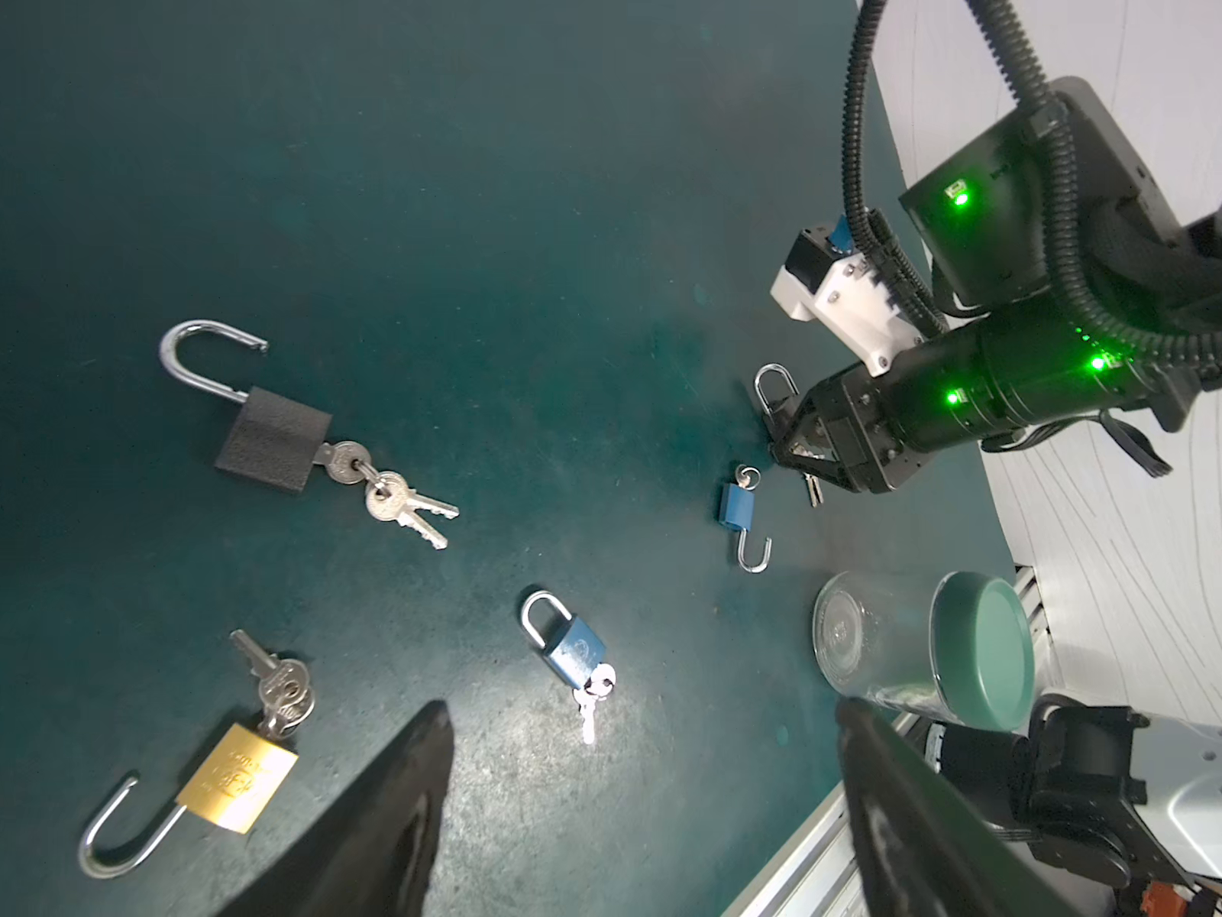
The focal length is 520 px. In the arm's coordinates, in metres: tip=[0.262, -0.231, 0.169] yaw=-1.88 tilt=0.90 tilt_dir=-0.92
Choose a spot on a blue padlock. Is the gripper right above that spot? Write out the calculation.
Blue padlock: at (572, 654)
Spot straight below the gripper: (414, 642)
Error right in the picture ≈ 0.071 m
Error up in the picture ≈ -0.010 m
Picture right, in the arm's axes = (cos(yaw), sin(yaw)) = (cos(-1.88), sin(-1.88)) = (-0.304, -0.953)
Picture up, in the arm's axes = (-sin(yaw), cos(yaw)) = (0.953, -0.304)
Move = error right × picture right + error up × picture up = 0.071 × (-0.304, -0.953) + (-0.010) × (0.953, -0.304) = (-0.031, -0.065) m
Goal = tip + move = (0.262, -0.231) + (-0.031, -0.065) = (0.231, -0.296) m
Length of the move = √((-0.031)² + (-0.065)²) = 0.072 m
Lined up (within 0.02 m)? 0.072 ≥ 0.02, so no
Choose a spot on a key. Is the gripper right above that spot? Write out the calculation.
Key: at (394, 507)
Spot straight below the gripper: (414, 642)
Error right in the picture ≈ -0.014 m
Error up in the picture ≈ 0.052 m
Picture right, in the arm's axes = (cos(yaw), sin(yaw)) = (cos(-1.88), sin(-1.88)) = (-0.304, -0.953)
Picture up, in the arm's axes = (-sin(yaw), cos(yaw)) = (0.953, -0.304)
Move = error right × picture right + error up × picture up = -0.014 × (-0.304, -0.953) + 0.052 × (0.953, -0.304) = (0.054, -0.002) m
Goal = tip + move = (0.262, -0.231) + (0.054, -0.002) = (0.316, -0.233) m
Length of the move = √(0.054² + (-0.002)²) = 0.054 m
Lined up (within 0.02 m)? 0.054 ≥ 0.02, so no
